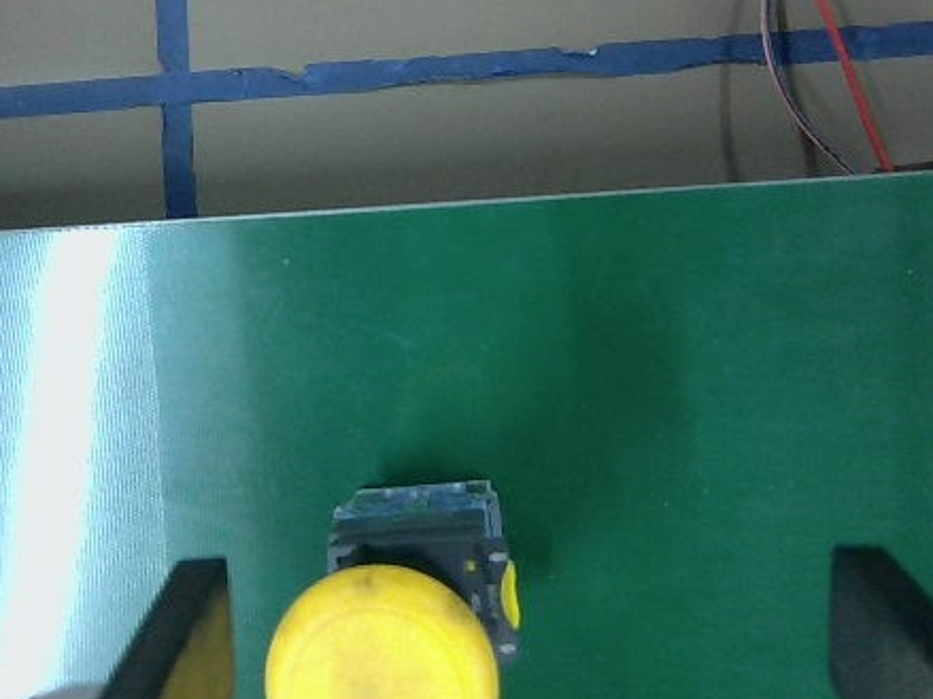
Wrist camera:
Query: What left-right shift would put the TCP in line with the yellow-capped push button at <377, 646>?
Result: Probably 2.5 cm to the left.
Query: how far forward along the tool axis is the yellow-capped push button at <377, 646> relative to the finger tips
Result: Looks like 1.5 cm.
